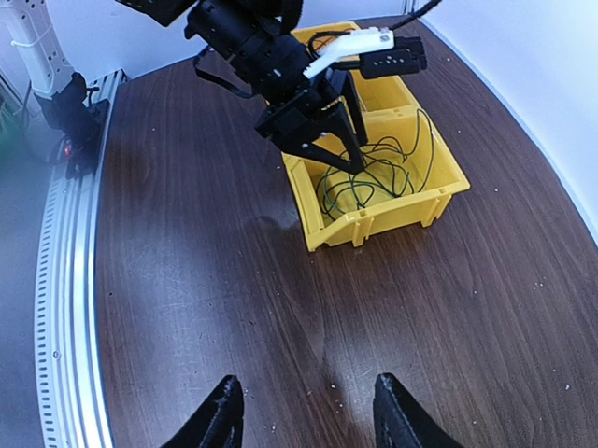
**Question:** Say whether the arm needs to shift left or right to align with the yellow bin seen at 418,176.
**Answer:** Right.

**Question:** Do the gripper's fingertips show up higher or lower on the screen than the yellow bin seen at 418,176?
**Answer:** Lower.

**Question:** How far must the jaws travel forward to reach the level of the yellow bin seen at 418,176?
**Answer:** 32.6 cm.

